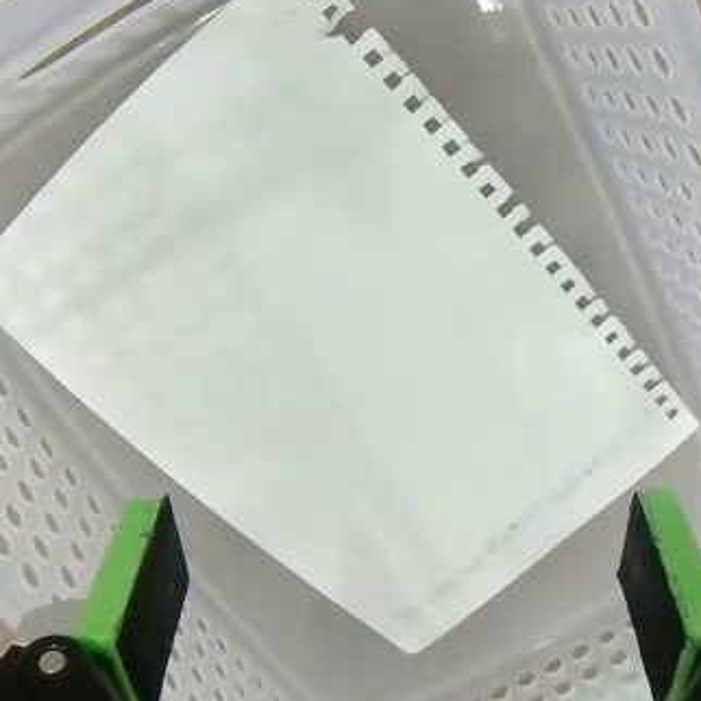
### Camera-to-paper at (271, 271) range?
It's 22.8 cm away.

### The paper at (271, 271) width?
Roughly 13.9 cm.

